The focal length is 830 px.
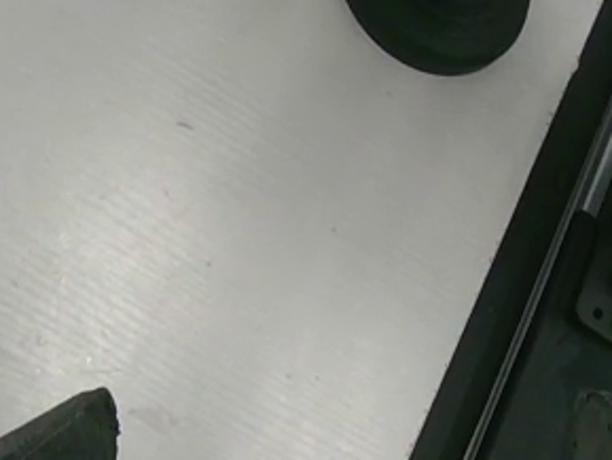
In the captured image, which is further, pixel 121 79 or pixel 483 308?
pixel 483 308

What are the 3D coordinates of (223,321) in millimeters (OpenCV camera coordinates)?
(-37, 41, 372)

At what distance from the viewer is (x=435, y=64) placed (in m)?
0.435

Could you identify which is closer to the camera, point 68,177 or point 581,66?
point 68,177

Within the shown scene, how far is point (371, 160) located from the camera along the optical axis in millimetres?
417

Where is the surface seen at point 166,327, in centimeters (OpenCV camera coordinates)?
(-6.0, 4.3, 36.2)

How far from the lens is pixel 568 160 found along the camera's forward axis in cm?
46.6

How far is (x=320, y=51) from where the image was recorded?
42.1 centimetres

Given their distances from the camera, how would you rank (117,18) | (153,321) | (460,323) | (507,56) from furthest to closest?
(507,56), (460,323), (117,18), (153,321)

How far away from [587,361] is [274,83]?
0.217 m

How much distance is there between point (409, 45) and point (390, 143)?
5.0 cm

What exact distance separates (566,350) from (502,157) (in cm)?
10.8

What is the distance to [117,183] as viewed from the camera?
0.369m

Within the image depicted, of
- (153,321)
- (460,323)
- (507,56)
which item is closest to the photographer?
(153,321)

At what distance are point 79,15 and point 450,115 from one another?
7.39 inches

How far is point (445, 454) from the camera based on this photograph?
39.9 centimetres

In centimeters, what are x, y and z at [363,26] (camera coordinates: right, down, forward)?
(2.9, -10.2, 43.1)

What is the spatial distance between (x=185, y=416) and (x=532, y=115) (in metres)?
0.250

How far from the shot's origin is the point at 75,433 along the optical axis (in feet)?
0.422

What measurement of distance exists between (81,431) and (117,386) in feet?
0.739

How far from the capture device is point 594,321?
433mm

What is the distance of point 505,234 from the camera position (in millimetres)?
440
